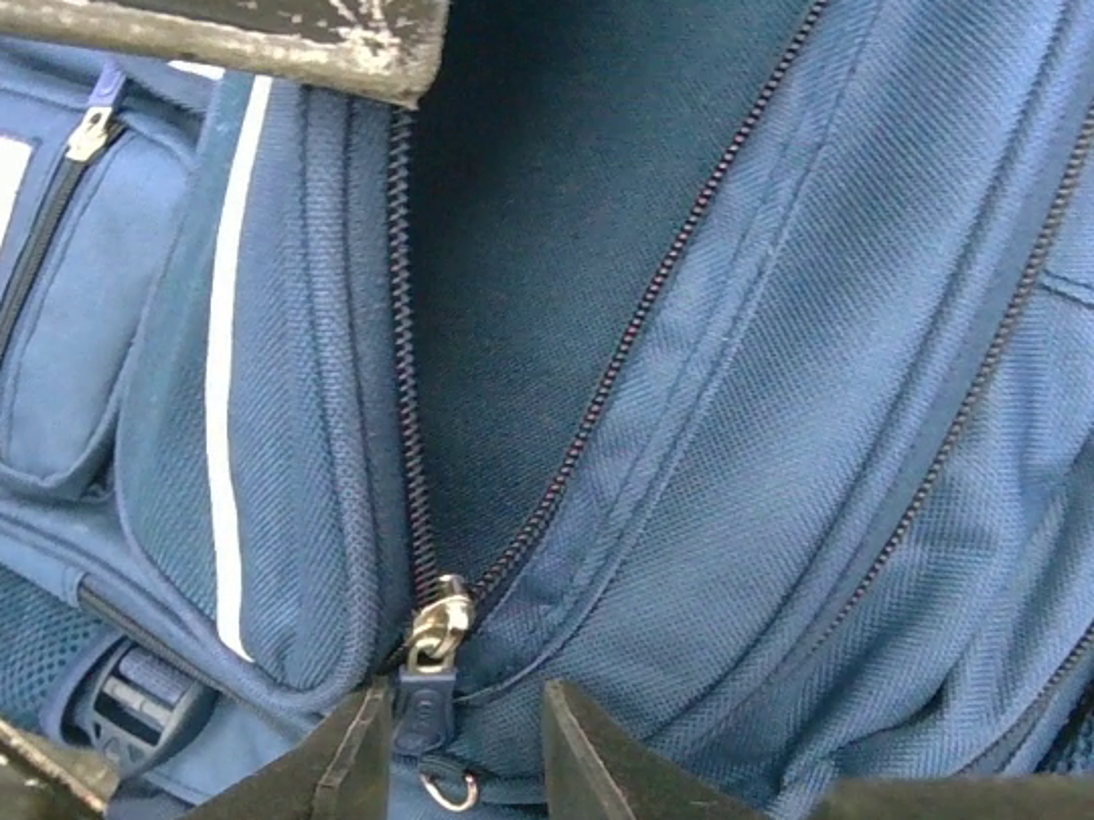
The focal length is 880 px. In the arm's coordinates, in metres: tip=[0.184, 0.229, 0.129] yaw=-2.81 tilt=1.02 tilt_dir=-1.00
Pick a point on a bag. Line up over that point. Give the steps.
Bag: pixel (720, 377)
Where the gripper would land: (492, 697)
Gap right in the picture ~ 0.045 m
Gap up in the picture ~ 0.050 m
Picture right, in the arm's axes = (cos(yaw), sin(yaw)) = (cos(-2.81), sin(-2.81)) = (-0.946, -0.326)
Picture up, in the arm's axes = (-sin(yaw), cos(yaw)) = (0.326, -0.946)
Move = gap right * picture right + gap up * picture up = 0.045 * (-0.946, -0.326) + 0.050 * (0.326, -0.946) = (-0.026, -0.062) m
Goal = tip + move = (0.184, 0.229) + (-0.026, -0.062) = (0.158, 0.167) m
Distance to move = sqrt((-0.026)**2 + (-0.062)**2) = 0.067 m
Already lined up (within 0.02 m)? 0.067 >= 0.02, so no
